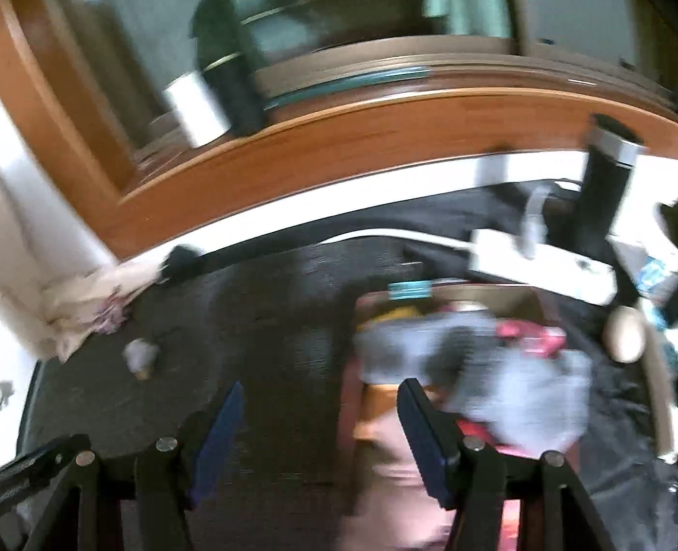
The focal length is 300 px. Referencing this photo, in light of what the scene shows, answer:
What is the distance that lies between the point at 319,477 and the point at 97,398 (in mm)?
377

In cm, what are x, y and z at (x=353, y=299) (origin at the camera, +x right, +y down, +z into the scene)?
(1.6, 2.7, 34.0)

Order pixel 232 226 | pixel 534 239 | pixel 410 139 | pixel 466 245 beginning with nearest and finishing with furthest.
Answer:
pixel 534 239 < pixel 466 245 < pixel 410 139 < pixel 232 226

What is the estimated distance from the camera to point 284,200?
1.413 feet

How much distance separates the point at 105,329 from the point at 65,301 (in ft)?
0.458

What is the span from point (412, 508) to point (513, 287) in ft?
0.706

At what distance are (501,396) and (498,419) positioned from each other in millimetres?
14

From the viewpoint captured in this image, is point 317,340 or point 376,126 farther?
point 376,126

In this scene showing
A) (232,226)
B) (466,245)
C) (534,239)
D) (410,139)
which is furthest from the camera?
(232,226)

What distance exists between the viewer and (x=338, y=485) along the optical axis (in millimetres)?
212

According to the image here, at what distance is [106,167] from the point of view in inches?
13.03

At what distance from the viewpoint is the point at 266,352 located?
318mm

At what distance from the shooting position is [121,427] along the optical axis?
0.285 metres

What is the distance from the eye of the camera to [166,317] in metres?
0.391

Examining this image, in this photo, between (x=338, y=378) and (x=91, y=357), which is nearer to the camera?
(x=338, y=378)

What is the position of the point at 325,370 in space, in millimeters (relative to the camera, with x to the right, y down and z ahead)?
(-13, 96, 290)

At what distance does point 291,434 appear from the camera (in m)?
0.252

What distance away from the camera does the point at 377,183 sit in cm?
42.1

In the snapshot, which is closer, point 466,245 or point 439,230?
point 466,245

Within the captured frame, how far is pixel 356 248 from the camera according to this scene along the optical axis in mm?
389

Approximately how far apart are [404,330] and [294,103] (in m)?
0.343

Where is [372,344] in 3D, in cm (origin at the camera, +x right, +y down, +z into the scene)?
(2.5, 5.0, 21.1)

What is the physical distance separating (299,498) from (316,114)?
16.46 inches
